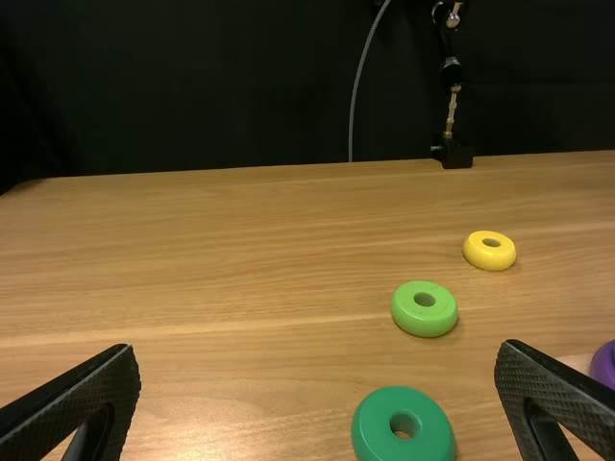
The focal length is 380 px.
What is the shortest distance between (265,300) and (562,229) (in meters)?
0.344

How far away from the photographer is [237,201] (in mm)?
504

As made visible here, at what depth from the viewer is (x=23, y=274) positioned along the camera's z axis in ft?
1.224

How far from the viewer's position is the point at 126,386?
0.075 m

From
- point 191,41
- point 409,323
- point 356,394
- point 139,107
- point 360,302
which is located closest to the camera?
point 356,394

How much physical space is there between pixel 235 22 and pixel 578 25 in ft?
1.849

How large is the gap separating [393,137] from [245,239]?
0.392 meters

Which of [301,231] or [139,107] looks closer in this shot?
[301,231]

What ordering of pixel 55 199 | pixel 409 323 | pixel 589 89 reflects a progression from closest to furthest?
pixel 409 323
pixel 55 199
pixel 589 89

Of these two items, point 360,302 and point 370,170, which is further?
point 370,170

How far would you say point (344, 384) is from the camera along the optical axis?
0.842 ft

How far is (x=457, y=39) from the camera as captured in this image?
621mm

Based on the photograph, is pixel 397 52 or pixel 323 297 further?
pixel 397 52

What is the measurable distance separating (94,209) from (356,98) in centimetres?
44.4

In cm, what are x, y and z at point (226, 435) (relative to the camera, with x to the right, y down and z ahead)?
(-5.1, 12.6, 22.7)

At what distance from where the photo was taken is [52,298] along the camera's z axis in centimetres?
34.1

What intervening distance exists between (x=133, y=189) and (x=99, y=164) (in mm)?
184

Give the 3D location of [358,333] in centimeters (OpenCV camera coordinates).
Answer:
(3.8, 8.3, 29.7)

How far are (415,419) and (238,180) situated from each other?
43.2 centimetres

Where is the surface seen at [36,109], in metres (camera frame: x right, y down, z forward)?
(-0.454, -0.199, 0.616)

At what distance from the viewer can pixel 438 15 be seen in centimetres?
48.3

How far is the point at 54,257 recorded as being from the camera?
0.397 metres

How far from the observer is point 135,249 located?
40.8 centimetres
